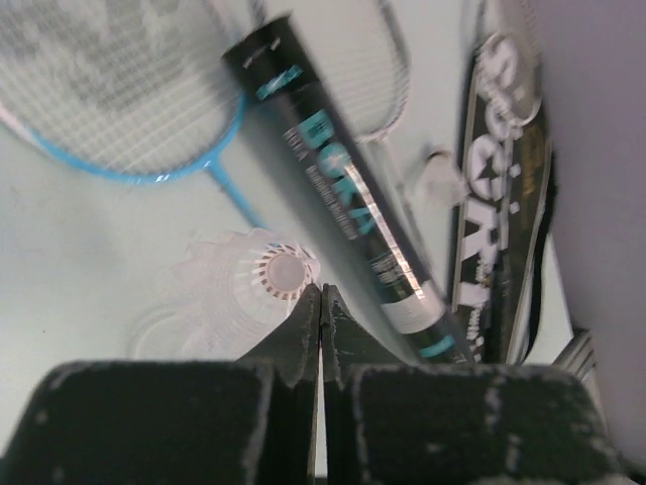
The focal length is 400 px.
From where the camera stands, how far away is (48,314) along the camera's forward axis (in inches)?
10.37

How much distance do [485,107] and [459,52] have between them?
0.089 metres

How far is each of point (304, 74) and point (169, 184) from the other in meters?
0.140

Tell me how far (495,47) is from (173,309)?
59.6 cm

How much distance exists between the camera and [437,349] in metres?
0.418

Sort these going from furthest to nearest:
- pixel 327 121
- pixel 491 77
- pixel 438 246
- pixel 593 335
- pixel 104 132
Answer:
pixel 593 335
pixel 491 77
pixel 438 246
pixel 327 121
pixel 104 132

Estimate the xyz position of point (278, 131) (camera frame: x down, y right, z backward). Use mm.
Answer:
(-96, -41, -332)

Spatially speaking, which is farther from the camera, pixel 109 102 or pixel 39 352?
pixel 109 102

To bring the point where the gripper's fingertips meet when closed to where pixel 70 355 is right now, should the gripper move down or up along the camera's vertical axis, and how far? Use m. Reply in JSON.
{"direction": "down", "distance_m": 0.058}

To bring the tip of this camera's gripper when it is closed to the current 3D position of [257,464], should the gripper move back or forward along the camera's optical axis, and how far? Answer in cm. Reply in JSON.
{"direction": "back", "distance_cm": 11.4}

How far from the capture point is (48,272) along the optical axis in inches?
10.41

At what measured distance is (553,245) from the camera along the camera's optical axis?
0.790m

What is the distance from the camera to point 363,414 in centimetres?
3.5

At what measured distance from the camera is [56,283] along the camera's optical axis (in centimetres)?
26.7

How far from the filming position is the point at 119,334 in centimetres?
28.9

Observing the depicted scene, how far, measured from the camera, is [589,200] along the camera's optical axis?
2.343 feet

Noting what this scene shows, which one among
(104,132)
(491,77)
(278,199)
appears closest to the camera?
(104,132)

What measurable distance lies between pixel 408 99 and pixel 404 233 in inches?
7.81

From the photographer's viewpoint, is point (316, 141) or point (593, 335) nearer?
point (316, 141)

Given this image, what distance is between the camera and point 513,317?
596mm

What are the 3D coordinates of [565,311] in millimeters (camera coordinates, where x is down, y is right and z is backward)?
(126, 457, -746)

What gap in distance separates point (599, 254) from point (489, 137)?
0.354m

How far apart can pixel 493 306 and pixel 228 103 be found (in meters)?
0.449

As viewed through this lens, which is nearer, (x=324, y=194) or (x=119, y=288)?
(x=119, y=288)

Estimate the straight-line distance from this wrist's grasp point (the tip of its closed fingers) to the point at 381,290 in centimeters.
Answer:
25.3

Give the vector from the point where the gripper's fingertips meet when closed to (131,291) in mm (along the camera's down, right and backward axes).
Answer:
(17, -145, -146)

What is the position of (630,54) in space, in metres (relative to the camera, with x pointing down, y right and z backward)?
(-0.298, 0.473, -0.609)
